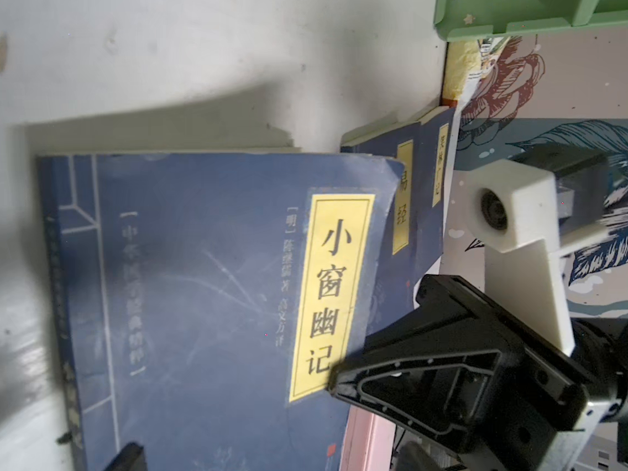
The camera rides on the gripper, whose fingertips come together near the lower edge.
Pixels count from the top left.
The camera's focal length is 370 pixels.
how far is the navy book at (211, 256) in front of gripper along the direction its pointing 4.9cm.
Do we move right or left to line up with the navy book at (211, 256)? Easy: left.
